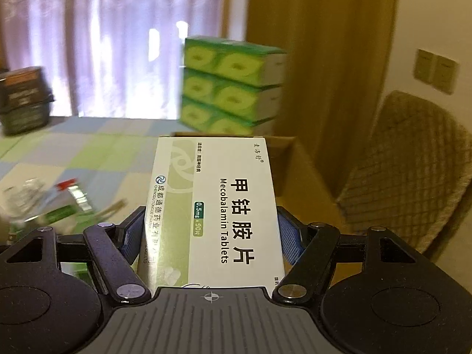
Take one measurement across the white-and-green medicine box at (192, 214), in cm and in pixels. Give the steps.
Physical span ≈ 6.1 cm
Endpoints: (145, 213), (276, 216)
Apparent span = √((276 − 145)² + (216 − 213)²) = 131 px
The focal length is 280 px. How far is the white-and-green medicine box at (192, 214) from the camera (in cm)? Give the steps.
Distance = focal length × physical span / apparent span = 280 × 6.1 / 131 = 13.0 cm
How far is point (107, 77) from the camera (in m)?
1.56
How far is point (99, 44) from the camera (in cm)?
145.9
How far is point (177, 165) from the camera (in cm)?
14.4
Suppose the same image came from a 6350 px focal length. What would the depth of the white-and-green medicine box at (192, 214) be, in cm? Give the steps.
Distance = focal length × physical span / apparent span = 6350 × 6.1 / 131 = 295.7 cm
